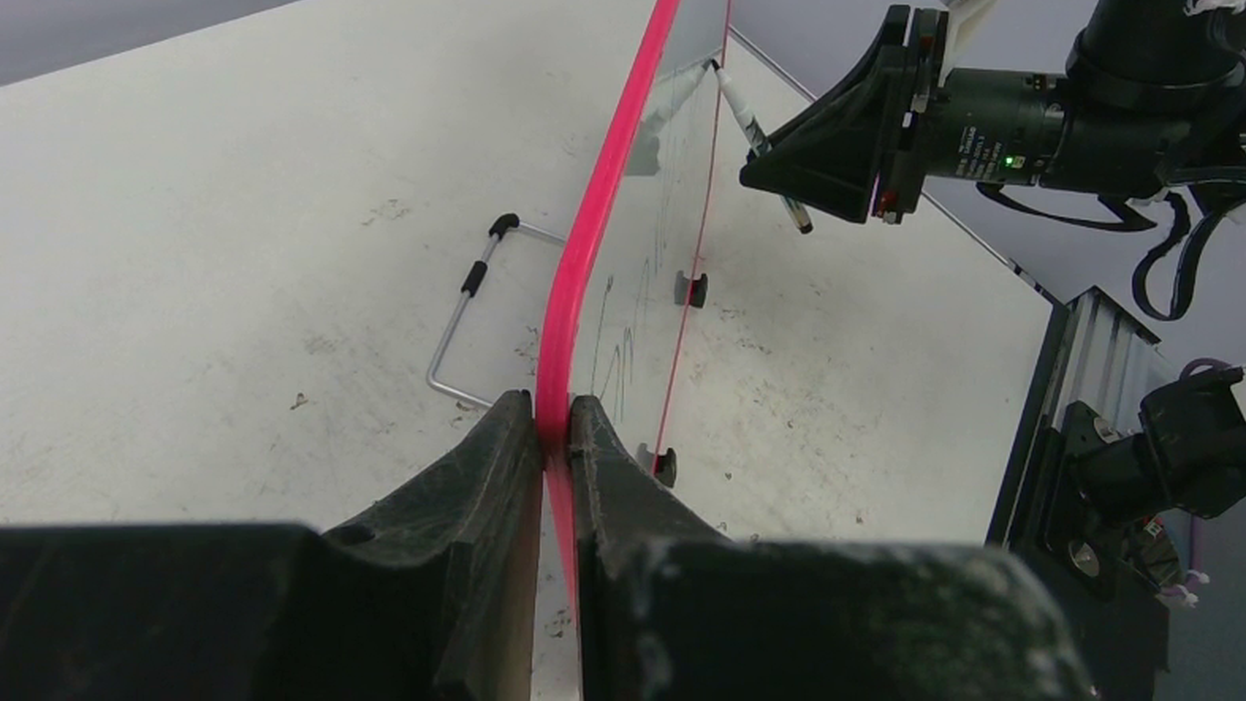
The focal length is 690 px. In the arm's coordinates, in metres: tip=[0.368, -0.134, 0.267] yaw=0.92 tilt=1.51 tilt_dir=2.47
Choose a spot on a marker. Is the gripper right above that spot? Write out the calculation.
Marker: pixel (755, 140)
Going straight down, the gripper lands at: (382, 633)
Error right in the image ≈ 0.154 m
Error up in the image ≈ 0.260 m
Image right, in the arm's axes = (cos(yaw), sin(yaw)) = (cos(0.92), sin(0.92)) = (0.606, 0.796)
Image up, in the arm's axes = (-sin(yaw), cos(yaw)) = (-0.796, 0.606)
Move = error right × image right + error up × image up = 0.154 × (0.606, 0.796) + 0.260 × (-0.796, 0.606) = (-0.114, 0.280) m
Target = tip + move = (0.368, -0.134) + (-0.114, 0.280) = (0.254, 0.146) m
Length of the move = √((-0.114)² + 0.280²) = 0.302 m
Lined up (within 0.02 m)? 0.302 ≥ 0.02, so no
